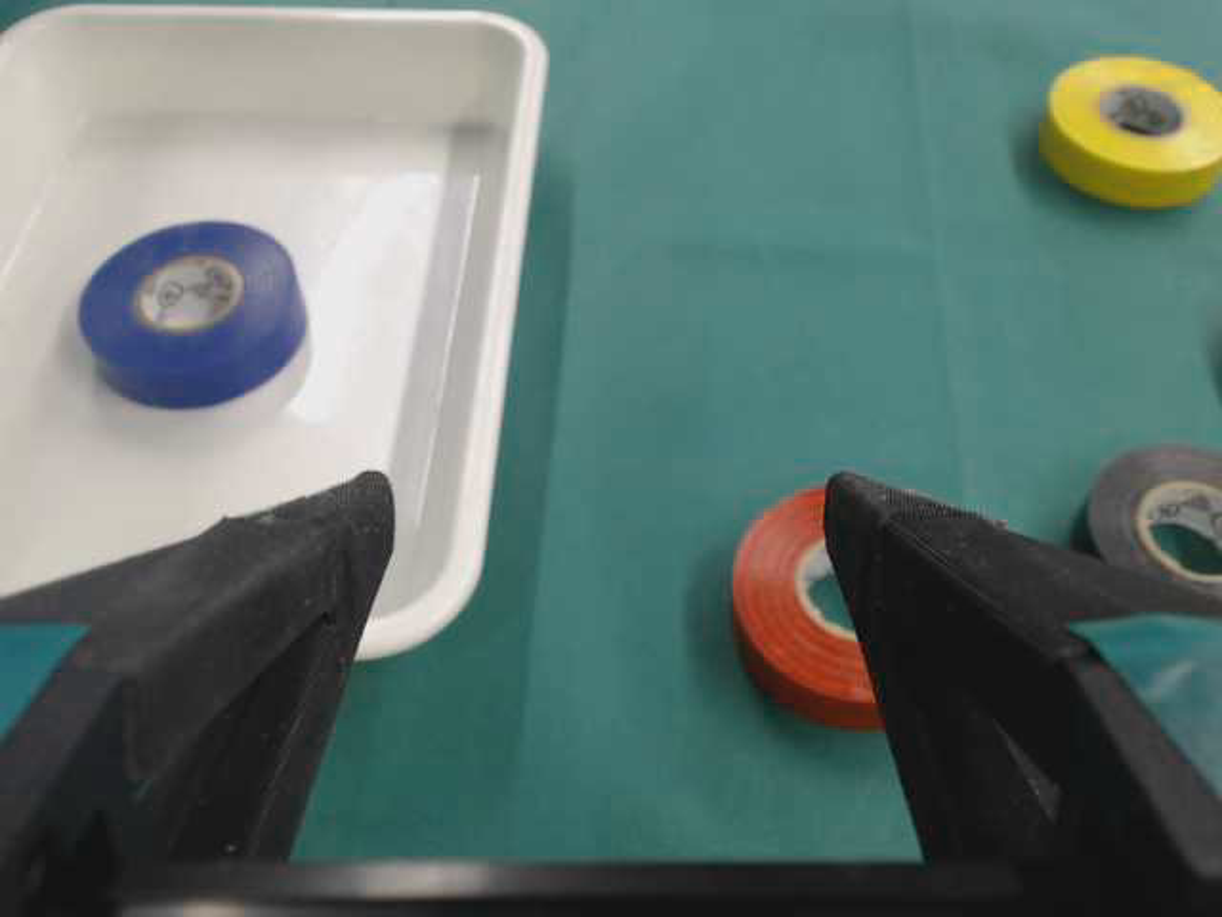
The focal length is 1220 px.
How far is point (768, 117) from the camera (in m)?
0.520
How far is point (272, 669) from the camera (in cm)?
13.8
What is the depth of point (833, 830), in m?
0.331
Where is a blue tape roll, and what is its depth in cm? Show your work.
Position in the image: (193, 316)
Edge pixels: (89, 349), (294, 281)
Apparent size = √((294 − 89)² + (349 − 281)²) = 216 px
True size ≈ 7.2 cm
Depth = focal length × true size / apparent size = 1220 × 7.2 / 216 = 40.7 cm
